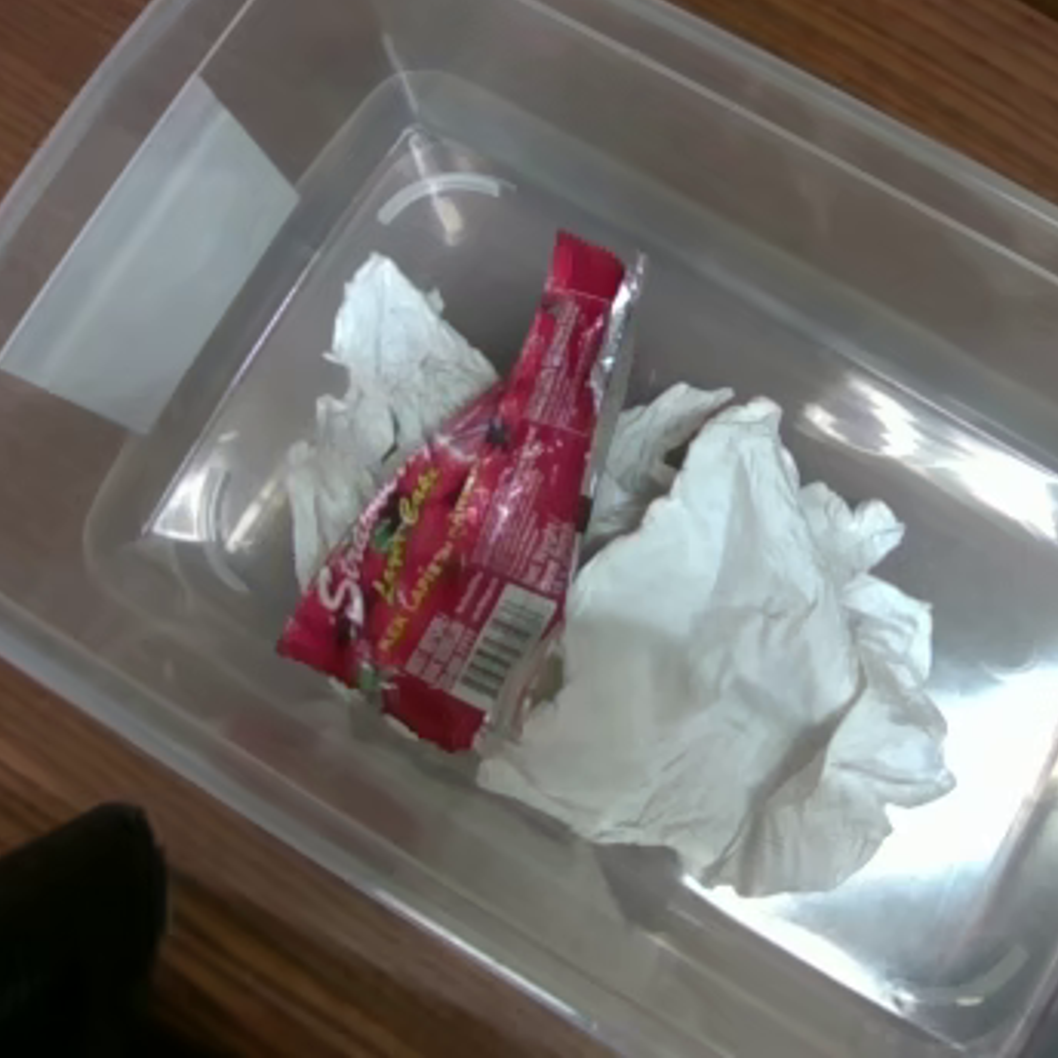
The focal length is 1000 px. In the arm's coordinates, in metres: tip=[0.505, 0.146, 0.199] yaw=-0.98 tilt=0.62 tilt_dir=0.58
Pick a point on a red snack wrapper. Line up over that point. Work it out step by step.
Red snack wrapper: pixel (432, 610)
Going straight down, the gripper lands at: (629, 743)
Error right in the image ≈ -0.053 m
Error up in the image ≈ 0.034 m
Image right, in the arm's axes = (cos(yaw), sin(yaw)) = (cos(-0.98), sin(-0.98)) = (0.557, -0.830)
Image up, in the arm's axes = (-sin(yaw), cos(yaw)) = (0.830, 0.557)
Move = error right × image right + error up × image up = -0.053 × (0.557, -0.830) + 0.034 × (0.830, 0.557) = (-0.001, 0.063) m
Target = tip + move = (0.505, 0.146) + (-0.001, 0.063) = (0.504, 0.209) m
Distance to move = √((-0.001)² + 0.063²) = 0.063 m
Already lined up (within 0.02 m)? 0.063 ≥ 0.02, so no
